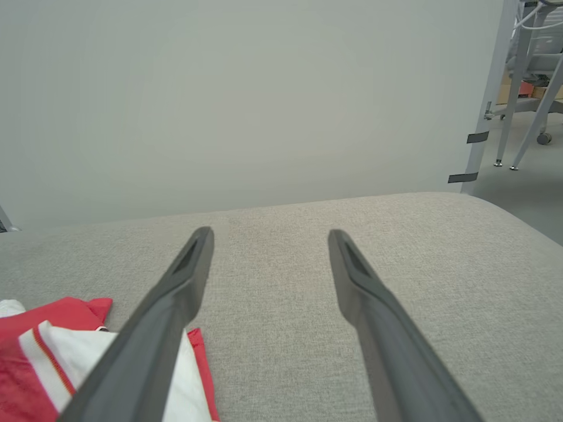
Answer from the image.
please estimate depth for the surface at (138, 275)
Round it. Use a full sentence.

The distance from the camera to the surface at (138, 275) is 32cm.

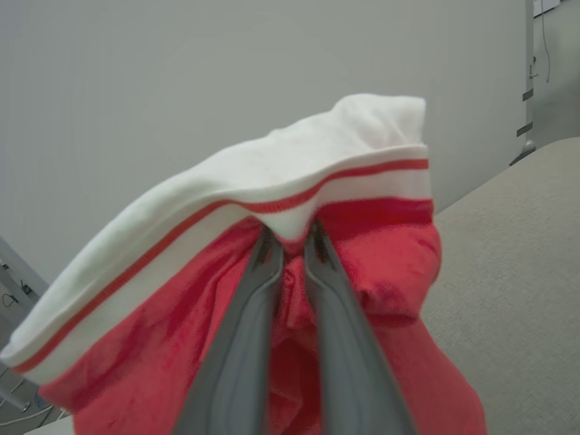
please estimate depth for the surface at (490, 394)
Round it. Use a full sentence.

The distance from the camera to the surface at (490, 394) is 27cm.

